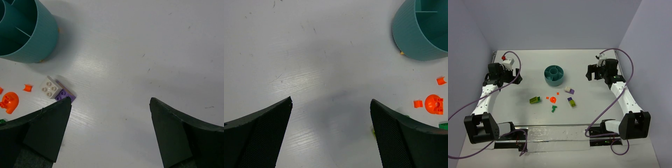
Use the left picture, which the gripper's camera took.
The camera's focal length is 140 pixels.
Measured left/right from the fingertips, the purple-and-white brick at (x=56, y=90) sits 4.9 inches left.
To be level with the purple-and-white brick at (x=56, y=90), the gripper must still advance 3.9 inches.
